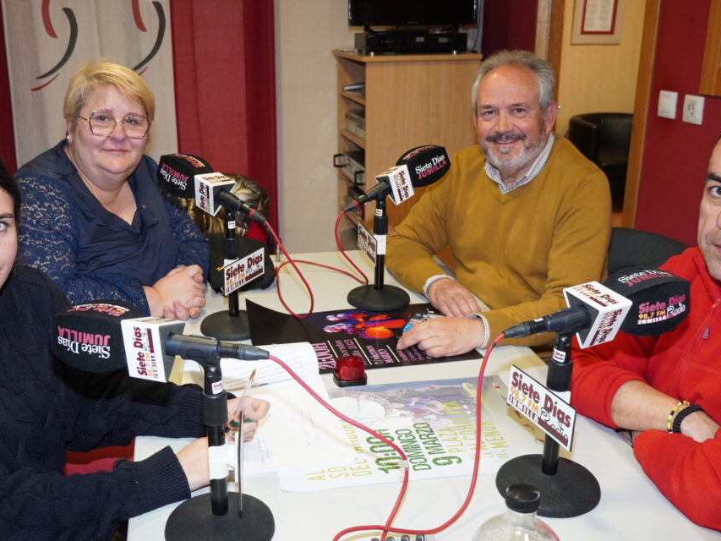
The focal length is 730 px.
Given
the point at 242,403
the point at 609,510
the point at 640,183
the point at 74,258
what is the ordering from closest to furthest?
the point at 242,403
the point at 609,510
the point at 74,258
the point at 640,183

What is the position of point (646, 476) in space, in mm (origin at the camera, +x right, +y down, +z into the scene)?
(461, 334, 1216)

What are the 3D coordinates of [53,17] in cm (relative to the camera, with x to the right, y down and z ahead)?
(-159, -131, 370)

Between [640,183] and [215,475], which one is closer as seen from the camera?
[215,475]

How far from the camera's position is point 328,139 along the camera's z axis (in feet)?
14.3

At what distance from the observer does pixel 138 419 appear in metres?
1.34

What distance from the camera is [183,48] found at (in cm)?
395

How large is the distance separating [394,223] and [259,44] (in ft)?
4.36

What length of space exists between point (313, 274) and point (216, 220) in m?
0.69

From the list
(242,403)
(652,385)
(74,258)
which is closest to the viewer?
(242,403)

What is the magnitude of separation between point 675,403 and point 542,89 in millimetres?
1069

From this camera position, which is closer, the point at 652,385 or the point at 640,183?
the point at 652,385

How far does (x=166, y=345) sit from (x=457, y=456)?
57cm

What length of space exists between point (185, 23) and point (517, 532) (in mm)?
3595

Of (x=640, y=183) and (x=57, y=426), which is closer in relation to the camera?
(x=57, y=426)

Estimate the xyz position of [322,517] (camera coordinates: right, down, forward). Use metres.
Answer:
(-0.06, 0.37, 1.09)

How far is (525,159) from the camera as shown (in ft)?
6.75

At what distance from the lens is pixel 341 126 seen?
4.30 meters

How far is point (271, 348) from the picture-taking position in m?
1.53

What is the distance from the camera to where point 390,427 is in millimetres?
1325

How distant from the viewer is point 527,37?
3.64m

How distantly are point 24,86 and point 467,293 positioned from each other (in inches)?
118

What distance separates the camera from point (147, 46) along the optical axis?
12.7 feet
